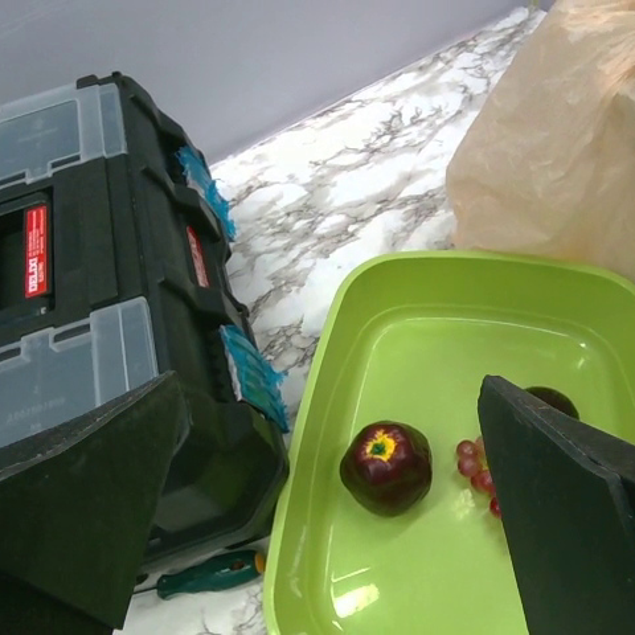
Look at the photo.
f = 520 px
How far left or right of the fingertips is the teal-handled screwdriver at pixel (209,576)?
Left by 106 mm

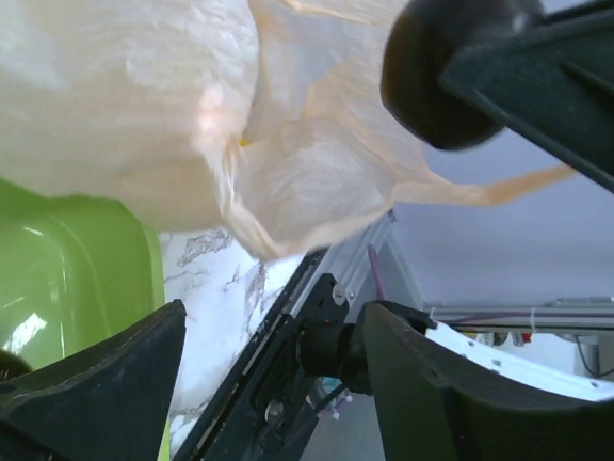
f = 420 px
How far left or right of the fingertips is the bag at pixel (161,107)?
Left by 35 mm

